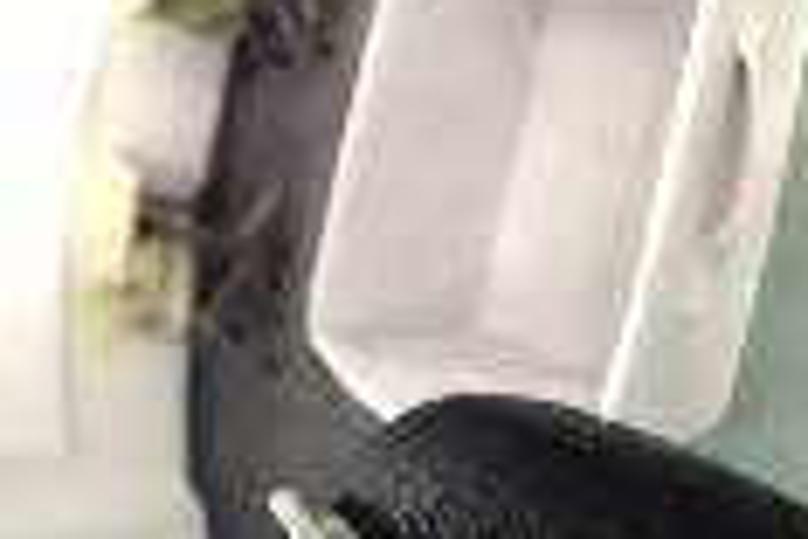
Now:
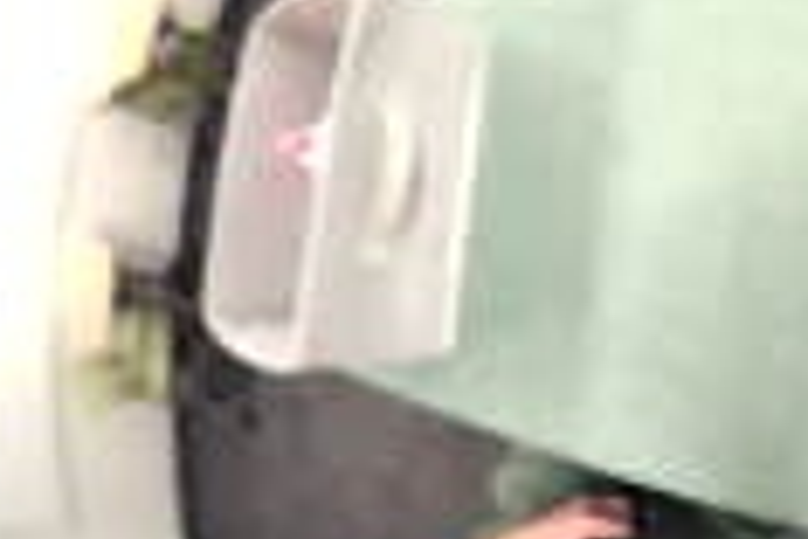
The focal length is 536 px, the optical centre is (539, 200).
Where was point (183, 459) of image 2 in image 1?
[195, 401]
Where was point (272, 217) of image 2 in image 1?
[423, 207]
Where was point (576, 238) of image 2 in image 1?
out of view
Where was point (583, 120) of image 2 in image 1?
out of view
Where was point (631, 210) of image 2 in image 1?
out of view
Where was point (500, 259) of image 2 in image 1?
out of view
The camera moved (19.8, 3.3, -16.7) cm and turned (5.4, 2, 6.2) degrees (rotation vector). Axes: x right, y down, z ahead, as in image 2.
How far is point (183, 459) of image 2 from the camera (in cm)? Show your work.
Same point in image 1: (195, 401)
Lens distortion: too large to triangulate
Depth ≈ 242.1 cm
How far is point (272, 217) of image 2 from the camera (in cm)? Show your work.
Same point in image 1: (423, 207)
Lens distortion: too large to triangulate
Depth ≈ 55.3 cm
